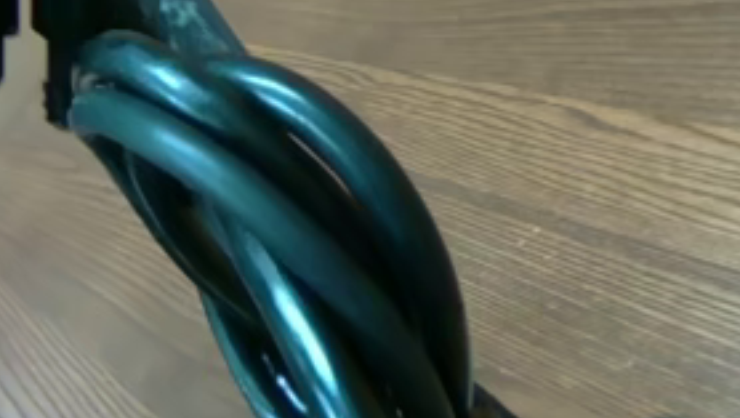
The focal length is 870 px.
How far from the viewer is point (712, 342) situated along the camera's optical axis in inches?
15.24

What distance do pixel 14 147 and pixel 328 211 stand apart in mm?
930

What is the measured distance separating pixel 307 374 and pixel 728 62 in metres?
0.43

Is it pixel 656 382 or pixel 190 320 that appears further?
pixel 190 320

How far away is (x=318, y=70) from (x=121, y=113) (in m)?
0.60

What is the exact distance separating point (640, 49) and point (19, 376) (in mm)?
531

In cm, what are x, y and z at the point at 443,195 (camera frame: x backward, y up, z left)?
(-53.5, 0.9, -4.6)

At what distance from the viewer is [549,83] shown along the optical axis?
1.727 feet

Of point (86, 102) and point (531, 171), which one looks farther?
point (531, 171)

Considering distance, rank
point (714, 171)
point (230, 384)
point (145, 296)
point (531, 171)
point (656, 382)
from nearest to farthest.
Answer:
point (656, 382) → point (714, 171) → point (531, 171) → point (230, 384) → point (145, 296)

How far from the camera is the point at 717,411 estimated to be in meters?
0.37

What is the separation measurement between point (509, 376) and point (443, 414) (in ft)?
1.21

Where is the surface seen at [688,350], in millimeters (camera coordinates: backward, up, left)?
(-393, -65, -147)

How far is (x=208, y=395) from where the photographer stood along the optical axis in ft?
1.87

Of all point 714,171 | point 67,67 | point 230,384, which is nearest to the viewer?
point 67,67

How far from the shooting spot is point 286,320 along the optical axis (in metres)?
0.08

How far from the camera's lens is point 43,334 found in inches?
28.45

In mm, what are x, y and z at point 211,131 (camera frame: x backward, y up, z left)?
(-85, 8, 15)

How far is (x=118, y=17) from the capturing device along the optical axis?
17.7 cm

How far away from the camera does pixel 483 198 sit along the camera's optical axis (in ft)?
1.69

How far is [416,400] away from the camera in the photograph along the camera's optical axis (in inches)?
3.31

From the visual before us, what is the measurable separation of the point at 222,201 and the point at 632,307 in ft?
1.21

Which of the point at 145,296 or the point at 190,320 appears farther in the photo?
the point at 145,296
